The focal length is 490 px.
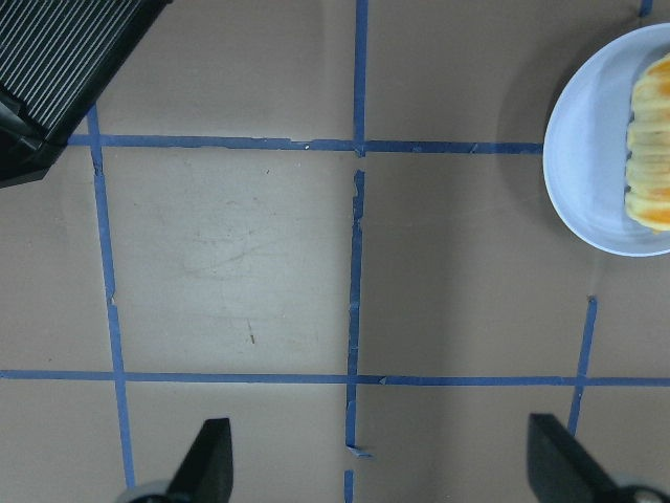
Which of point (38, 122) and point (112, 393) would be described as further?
point (112, 393)

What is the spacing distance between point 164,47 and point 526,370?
0.464m

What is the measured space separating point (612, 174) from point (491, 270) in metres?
0.140

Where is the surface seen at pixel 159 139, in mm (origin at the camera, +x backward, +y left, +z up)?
(-437, 160, 102)

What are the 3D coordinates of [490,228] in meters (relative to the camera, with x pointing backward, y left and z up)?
(-0.464, -0.146, 0.023)

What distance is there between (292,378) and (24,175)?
1.010 feet

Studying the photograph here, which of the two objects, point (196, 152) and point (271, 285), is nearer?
point (196, 152)

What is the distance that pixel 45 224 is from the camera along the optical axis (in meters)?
0.457

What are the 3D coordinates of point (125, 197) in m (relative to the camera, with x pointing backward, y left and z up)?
(-0.451, 0.198, 0.052)

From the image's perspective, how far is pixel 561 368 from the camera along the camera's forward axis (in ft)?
1.656

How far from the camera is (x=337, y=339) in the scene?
0.492 m

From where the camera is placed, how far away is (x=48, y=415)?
511mm

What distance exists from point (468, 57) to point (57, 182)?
0.388 metres

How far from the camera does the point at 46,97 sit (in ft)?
1.356

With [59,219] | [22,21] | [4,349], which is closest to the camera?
[22,21]

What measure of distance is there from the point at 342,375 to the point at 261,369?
8.5cm

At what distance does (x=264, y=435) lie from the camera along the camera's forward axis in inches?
20.52

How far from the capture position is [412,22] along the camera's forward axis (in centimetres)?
41.5

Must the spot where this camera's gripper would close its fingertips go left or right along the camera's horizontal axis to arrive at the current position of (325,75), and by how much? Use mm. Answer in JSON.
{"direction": "left", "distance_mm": 24}

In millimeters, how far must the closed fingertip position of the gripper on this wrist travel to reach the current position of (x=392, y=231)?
316

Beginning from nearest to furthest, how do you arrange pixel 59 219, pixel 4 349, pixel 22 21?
pixel 22 21, pixel 59 219, pixel 4 349

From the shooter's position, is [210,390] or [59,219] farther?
[210,390]

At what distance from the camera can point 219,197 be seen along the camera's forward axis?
45.3 centimetres

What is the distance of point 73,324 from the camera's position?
484mm

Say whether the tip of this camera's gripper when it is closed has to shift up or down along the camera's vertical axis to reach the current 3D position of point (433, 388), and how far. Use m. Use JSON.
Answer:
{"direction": "down", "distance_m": 0.084}

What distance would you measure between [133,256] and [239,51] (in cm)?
21.4

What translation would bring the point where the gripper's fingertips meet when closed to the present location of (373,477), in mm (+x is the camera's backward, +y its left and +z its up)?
(-377, -27, -190)
